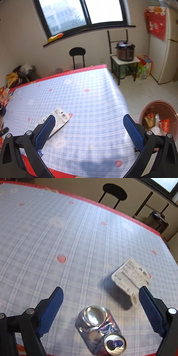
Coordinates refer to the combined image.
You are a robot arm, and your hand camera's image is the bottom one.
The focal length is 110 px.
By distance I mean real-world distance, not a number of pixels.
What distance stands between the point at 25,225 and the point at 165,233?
2051 millimetres

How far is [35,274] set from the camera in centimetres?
25.1

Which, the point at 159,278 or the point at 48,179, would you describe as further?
the point at 48,179

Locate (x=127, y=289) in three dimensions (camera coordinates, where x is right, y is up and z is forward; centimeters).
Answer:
(8.9, -5.4, 25.9)

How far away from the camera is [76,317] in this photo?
231 millimetres

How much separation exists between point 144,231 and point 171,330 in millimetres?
605

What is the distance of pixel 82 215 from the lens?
0.435 m

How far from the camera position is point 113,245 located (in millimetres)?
393

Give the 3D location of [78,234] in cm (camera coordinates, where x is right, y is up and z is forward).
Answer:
(-3.7, 10.4, 36.4)

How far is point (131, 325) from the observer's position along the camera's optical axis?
253mm

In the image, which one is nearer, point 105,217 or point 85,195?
point 105,217

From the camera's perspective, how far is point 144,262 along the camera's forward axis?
40.1 cm

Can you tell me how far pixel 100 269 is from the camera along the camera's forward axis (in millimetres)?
319

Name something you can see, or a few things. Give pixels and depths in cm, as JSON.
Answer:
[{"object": "blue checked tablecloth", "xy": [36, 243], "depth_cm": 29.4}, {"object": "white printed wrapper", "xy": [130, 279], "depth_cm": 30.2}, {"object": "crushed silver-blue drink can", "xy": [100, 330], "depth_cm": 22.0}]

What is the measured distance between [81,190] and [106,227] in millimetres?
1010

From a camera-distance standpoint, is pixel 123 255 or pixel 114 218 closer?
pixel 123 255

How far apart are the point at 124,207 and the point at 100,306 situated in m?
1.446

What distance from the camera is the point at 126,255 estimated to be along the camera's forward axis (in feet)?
1.272
